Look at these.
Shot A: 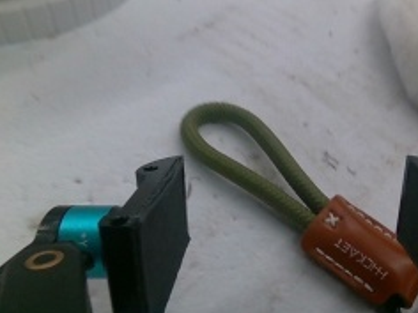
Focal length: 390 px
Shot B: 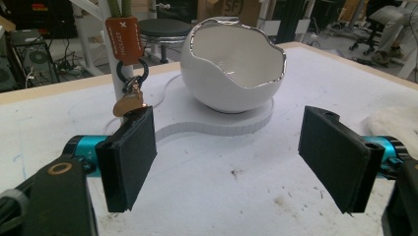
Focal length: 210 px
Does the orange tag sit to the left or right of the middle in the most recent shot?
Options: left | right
left
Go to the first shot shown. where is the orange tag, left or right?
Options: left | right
right
